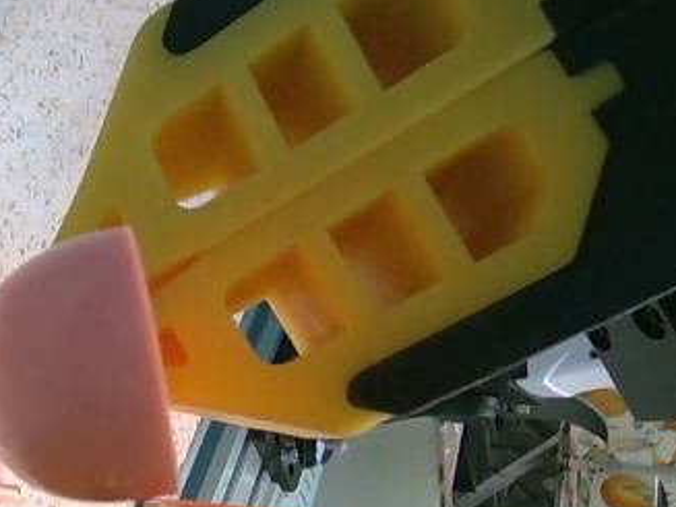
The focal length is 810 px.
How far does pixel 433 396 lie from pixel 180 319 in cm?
2.7

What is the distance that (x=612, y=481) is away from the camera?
13.902ft

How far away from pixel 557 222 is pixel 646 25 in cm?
2.0

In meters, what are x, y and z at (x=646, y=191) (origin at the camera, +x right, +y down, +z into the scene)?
(0.028, -0.006, 0.080)

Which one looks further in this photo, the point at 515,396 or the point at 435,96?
the point at 515,396

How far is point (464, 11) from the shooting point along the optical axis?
0.083 metres

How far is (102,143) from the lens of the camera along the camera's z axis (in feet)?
0.286

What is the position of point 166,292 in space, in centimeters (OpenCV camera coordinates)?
(-1.8, 0.4, 8.5)

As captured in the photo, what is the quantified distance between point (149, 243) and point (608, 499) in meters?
4.493

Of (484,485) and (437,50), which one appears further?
(484,485)

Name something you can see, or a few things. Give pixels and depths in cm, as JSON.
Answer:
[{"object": "lid", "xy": [71, 361], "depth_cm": 5.4}]

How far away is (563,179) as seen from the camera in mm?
81

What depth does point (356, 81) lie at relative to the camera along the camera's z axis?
3.30 inches

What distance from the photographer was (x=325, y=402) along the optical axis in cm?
8.2

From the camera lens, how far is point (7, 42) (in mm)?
272

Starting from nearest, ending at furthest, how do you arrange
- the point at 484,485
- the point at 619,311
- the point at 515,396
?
the point at 619,311 → the point at 515,396 → the point at 484,485

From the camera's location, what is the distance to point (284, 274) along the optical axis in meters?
0.087

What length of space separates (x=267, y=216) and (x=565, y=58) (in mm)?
32
